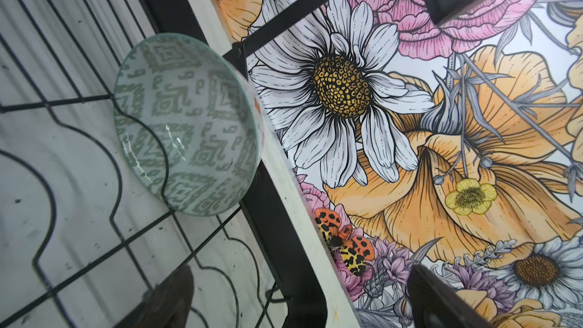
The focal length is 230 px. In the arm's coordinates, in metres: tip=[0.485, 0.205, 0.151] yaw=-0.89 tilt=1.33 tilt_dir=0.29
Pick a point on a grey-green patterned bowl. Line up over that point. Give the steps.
Grey-green patterned bowl: at (180, 88)
Spot straight below the gripper: (131, 302)
Offset right in the image ≈ -0.040 m, after correcting for the viewing angle (in raw pixels, the point is right of the landing spot)
Offset up in the image ≈ 0.135 m
Image right, in the arm's axes = (cos(yaw), sin(yaw)) = (cos(-0.89), sin(-0.89)) = (0.629, -0.777)
Image up, in the arm's axes = (-sin(yaw), cos(yaw)) = (0.777, 0.629)
Move = offset right × image right + offset up × image up = -0.040 × (0.629, -0.777) + 0.135 × (0.777, 0.629) = (0.080, 0.116) m
Target = tip + move = (0.485, 0.205) + (0.080, 0.116) = (0.565, 0.321) m
Distance to move = √(0.080² + 0.116²) = 0.141 m
Lined up before the move (within 0.02 m)? 0.141 ≥ 0.02, so no
